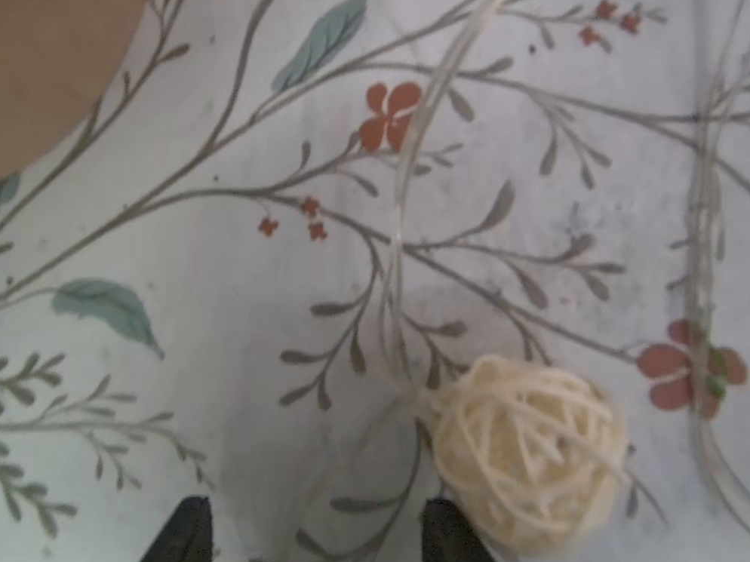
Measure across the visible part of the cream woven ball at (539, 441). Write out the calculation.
True span ≈ 3.0 cm
Edge pixels: (458, 503), (603, 393)
Apparent span = √((603 − 458)² + (503 − 393)²) = 182 px
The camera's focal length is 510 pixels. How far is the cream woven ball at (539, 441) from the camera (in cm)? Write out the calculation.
Distance from the camera = focal length × true span ÷ apparent span = 510 × 3.0 ÷ 182 = 8.4 cm
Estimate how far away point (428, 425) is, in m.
0.11
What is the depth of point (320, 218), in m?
0.11
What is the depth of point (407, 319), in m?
0.11
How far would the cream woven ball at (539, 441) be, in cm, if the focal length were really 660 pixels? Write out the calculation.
Distance from the camera = focal length × true span ÷ apparent span = 660 × 3.0 ÷ 182 = 10.9 cm
